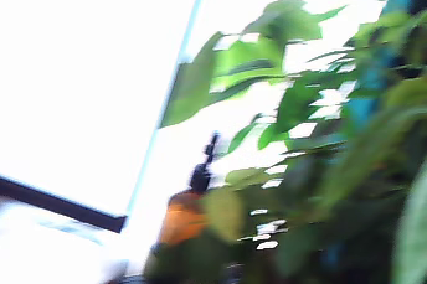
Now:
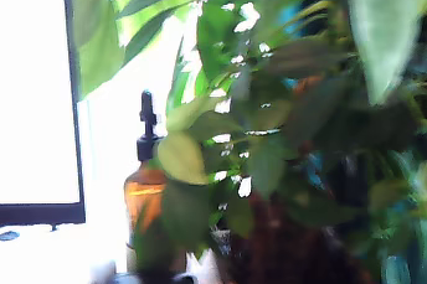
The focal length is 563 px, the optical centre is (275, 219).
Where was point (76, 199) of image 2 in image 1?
[121, 213]
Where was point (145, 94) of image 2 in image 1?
[215, 135]
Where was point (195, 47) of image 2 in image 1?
[275, 109]
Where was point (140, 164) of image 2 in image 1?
[190, 188]
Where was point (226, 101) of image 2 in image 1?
[282, 178]
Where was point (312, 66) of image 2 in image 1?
[363, 185]
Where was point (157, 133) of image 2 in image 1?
[213, 170]
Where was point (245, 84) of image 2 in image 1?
[302, 176]
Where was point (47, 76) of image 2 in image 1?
[139, 108]
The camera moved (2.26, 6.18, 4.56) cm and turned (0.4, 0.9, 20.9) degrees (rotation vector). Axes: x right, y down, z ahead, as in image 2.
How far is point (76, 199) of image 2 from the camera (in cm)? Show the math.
Same point in image 1: (121, 213)
Lens distortion: small
With the camera's turn undone = (121, 213) rotated by (-0.4, -0.9, -20.9) degrees = (120, 274)
Shift in y = 274 - 199 = 75 px
Pixels from centre = 274 - 219 = 55 px
Depth = (focal length · move down - pixels from centre · move ahead) / shift = (563 · 6.18 - 55 · 4.56) / 75 = (3479.34 - 250.8) / 75 = 3228.54 / 75 = 43.0 cm
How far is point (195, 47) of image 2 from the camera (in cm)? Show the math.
Same point in image 1: (275, 109)
Lens distortion: small
With the camera's turn undone = (275, 109) rotated by (-0.4, -0.9, -20.9) degrees = (228, 122)
Shift in y = 122 - 47 = 75 px
Pixels from centre = 122 - 219 = -97 px
Depth = (focal length · move down - pixels from centre · move ahead) / shift = (563 · 6.18 - (-97) · 4.56) / 75 = (3479.34 - (-442.32)) / 75 = 3921.66 / 75 = 52.3 cm
